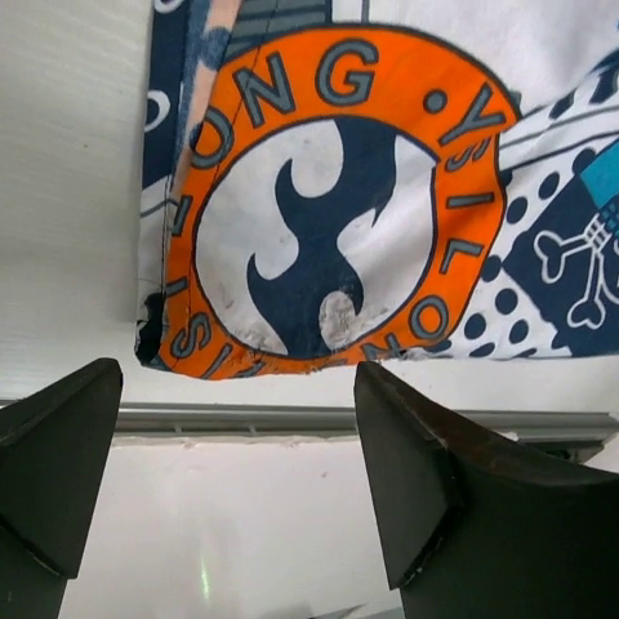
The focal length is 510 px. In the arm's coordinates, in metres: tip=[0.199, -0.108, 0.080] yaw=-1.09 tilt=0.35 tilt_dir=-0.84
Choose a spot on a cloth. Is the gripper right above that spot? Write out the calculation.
Cloth: at (328, 239)
Where the gripper would land: (188, 253)
Gap right in the image ~ 0.057 m
Gap up in the image ~ -0.007 m (measured in the arm's xy plane; from this camera angle, the point appears above the landing spot)
Image right, in the arm's axes = (cos(yaw), sin(yaw)) = (cos(-1.09), sin(-1.09)) = (0.462, -0.887)
Image up, in the arm's axes = (-sin(yaw), cos(yaw)) = (0.887, 0.462)
Move = gap right * image right + gap up * image up = 0.057 * (0.462, -0.887) + (-0.007) * (0.887, 0.462) = (0.020, -0.054) m
Goal = tip + move = (0.199, -0.108) + (0.020, -0.054) = (0.219, -0.162) m
Length of the move = sqrt(0.020**2 + (-0.054)**2) = 0.058 m
Lined up (within 0.02 m)? 0.058 >= 0.02, so no
